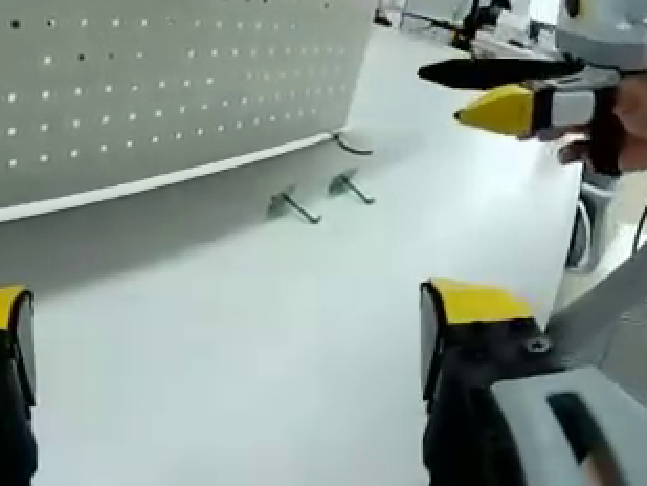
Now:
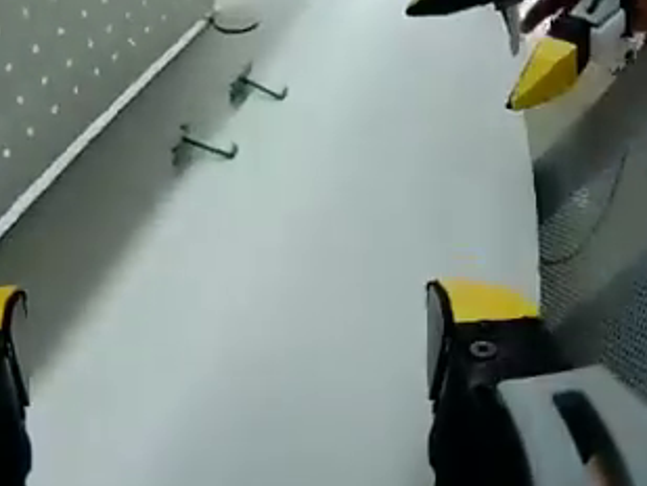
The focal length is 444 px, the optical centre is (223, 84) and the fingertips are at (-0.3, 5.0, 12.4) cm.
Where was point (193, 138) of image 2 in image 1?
[292, 198]
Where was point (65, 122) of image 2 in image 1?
[183, 150]
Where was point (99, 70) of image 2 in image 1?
[224, 128]
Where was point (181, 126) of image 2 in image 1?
[288, 186]
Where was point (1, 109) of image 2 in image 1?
[141, 111]
